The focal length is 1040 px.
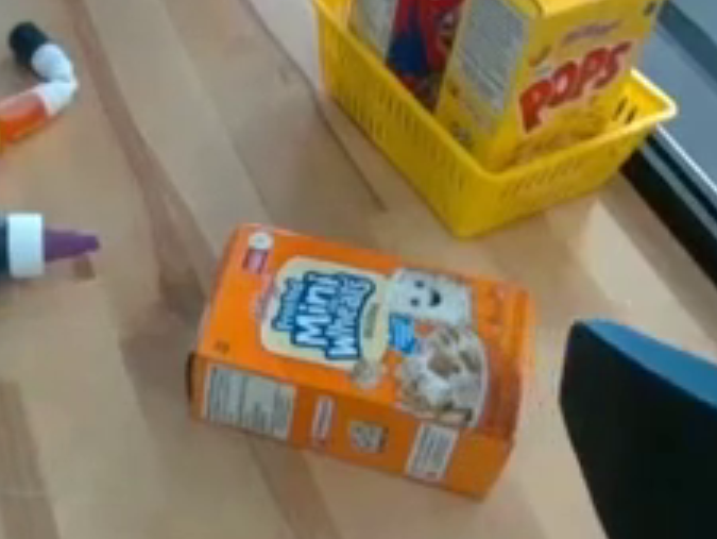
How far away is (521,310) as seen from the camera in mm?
424

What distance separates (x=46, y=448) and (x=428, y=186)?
0.219 metres

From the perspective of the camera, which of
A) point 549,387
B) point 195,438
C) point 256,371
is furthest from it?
point 549,387

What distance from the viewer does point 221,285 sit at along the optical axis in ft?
1.355

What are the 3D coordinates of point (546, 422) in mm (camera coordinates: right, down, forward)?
(74, 62, 449)

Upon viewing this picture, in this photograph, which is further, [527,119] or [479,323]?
[527,119]

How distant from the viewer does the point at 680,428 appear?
9.6cm

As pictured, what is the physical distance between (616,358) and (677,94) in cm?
201.2

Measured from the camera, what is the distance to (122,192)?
0.491 meters

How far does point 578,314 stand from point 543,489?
0.092 m

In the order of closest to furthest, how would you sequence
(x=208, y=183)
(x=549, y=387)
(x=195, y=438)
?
(x=195, y=438) → (x=549, y=387) → (x=208, y=183)

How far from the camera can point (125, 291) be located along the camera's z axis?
0.454 meters

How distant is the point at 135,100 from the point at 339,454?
22.8 centimetres

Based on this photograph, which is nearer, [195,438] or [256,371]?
[256,371]

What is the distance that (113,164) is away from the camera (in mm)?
503

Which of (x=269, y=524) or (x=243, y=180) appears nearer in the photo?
(x=269, y=524)

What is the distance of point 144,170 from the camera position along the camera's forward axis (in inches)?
19.80

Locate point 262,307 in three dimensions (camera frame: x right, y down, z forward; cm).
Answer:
(-3.8, 1.5, 40.8)

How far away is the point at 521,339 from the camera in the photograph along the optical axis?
0.416 metres

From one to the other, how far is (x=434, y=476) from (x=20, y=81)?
0.981 feet

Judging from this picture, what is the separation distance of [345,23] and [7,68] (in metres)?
0.184

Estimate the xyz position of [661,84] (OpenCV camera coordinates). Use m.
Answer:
(0.548, -0.346, 2.028)

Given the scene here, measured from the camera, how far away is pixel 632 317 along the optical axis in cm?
49.3
